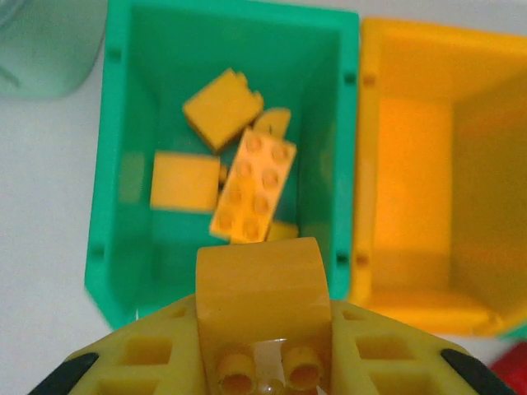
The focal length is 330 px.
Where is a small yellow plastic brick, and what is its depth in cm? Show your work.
Location: (224, 107)
Opposite edges: (197, 131), (247, 88)
Size in pixels = √((247 - 197)² + (131 - 88)²) = 66 px
Real size ≈ 4.1 cm
Depth = focal length · real size / size in pixels = 330 · 4.1 / 66 = 20.5 cm
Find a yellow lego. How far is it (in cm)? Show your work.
Location: (249, 197)
Opposite edges: (227, 179), (279, 198)
Size in pixels = √((279 - 227)² + (198 - 179)²) = 55 px
Real size ≈ 3.1 cm
Depth = focal length · real size / size in pixels = 330 · 3.1 / 55 = 18.6 cm
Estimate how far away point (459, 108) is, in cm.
24.1
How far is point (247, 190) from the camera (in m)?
0.185
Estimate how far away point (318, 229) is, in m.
0.177
